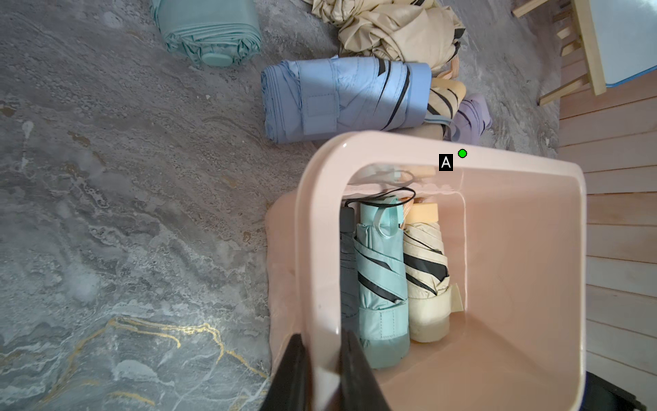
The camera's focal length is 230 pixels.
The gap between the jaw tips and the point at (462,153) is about 10.4 cm.
